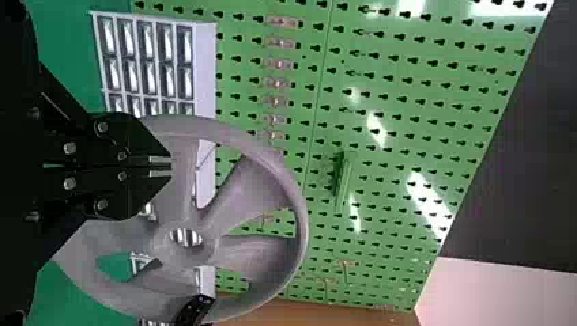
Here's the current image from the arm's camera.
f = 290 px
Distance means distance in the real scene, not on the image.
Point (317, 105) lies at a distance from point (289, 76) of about eleven centimetres.
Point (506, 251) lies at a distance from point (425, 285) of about thirty-two centimetres.
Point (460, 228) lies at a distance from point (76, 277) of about one hundred eleven centimetres.
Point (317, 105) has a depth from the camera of eighty centimetres.
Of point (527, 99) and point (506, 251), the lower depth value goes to point (527, 99).
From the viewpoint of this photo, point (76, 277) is thirty-five centimetres away.
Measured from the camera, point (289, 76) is seventy-seven centimetres away.
